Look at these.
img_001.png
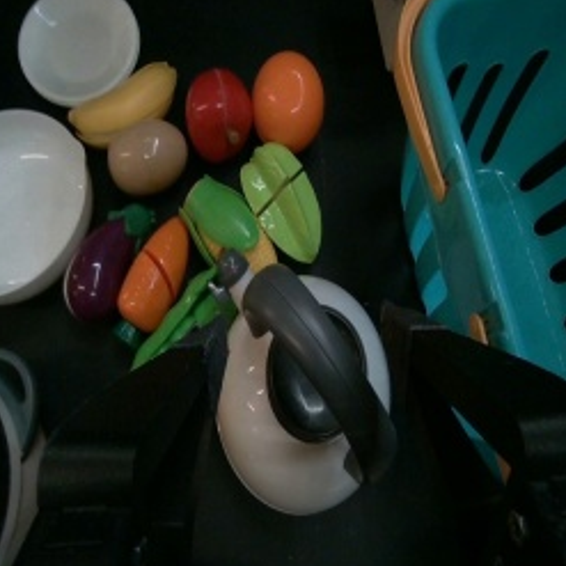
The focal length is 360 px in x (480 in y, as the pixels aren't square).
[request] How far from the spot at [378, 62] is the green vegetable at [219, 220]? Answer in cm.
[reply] They're about 21.4 cm apart.
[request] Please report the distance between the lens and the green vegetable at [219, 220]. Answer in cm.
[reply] It's about 24.5 cm away.
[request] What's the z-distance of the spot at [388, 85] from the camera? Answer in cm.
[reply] Depth: 33.9 cm.
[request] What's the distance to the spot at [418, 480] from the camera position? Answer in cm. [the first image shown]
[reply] It's roughly 25.7 cm from the lens.
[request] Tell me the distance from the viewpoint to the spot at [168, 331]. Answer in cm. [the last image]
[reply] Approximately 24.0 cm.
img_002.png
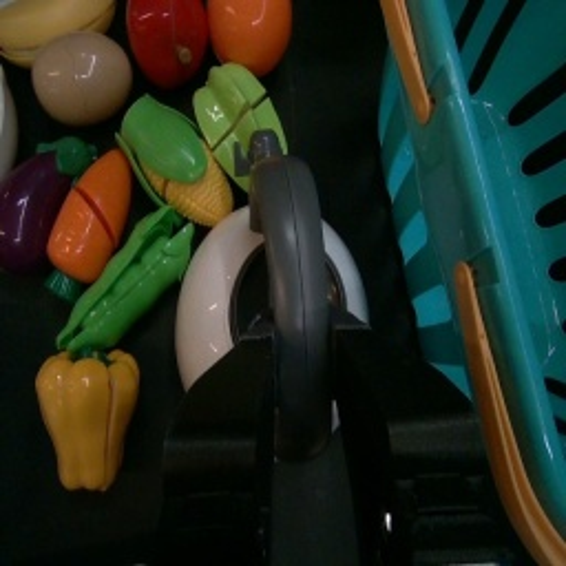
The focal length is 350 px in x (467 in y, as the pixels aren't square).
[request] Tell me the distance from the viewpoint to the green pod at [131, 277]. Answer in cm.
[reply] The depth is 20.0 cm.
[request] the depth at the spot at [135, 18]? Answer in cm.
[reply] It's about 21.5 cm away.
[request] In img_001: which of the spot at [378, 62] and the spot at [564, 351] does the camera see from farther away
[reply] The spot at [378, 62] is further away.
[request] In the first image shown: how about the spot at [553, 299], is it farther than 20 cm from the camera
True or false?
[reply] true
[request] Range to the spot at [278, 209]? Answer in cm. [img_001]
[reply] The spot at [278, 209] sits about 27.0 cm away.
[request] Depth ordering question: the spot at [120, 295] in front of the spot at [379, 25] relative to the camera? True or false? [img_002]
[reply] true
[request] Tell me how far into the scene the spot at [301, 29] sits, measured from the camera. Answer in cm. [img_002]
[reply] That's 27.1 cm.
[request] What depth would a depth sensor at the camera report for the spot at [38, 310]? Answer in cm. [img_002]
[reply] The depth is 21.3 cm.
